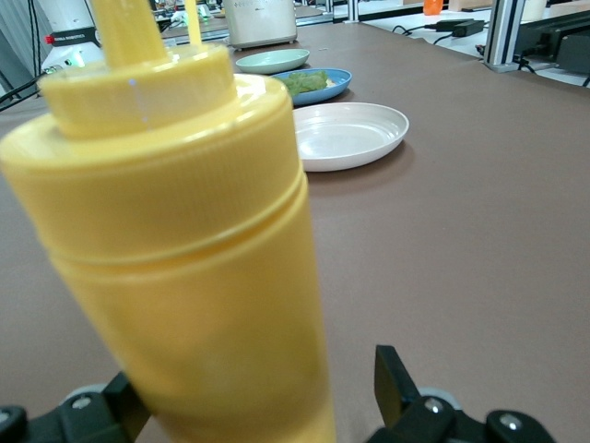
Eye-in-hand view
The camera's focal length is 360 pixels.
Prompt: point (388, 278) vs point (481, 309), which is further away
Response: Point (388, 278)

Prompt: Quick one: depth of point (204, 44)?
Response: 8.8 cm

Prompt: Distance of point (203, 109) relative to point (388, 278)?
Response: 20.4 cm

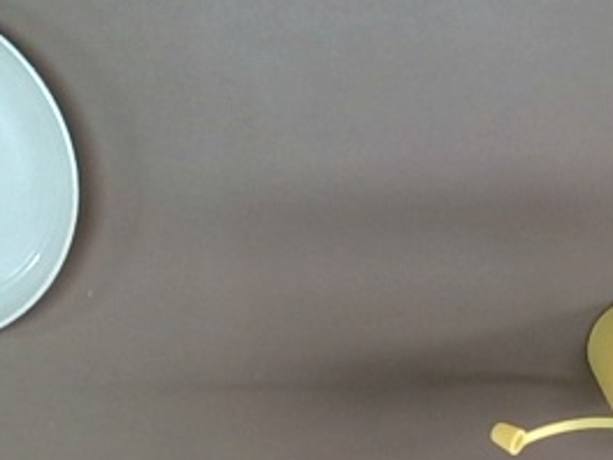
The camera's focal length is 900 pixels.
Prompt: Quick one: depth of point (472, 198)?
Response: 52.0 cm

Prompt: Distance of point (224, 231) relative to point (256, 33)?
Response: 11.3 cm

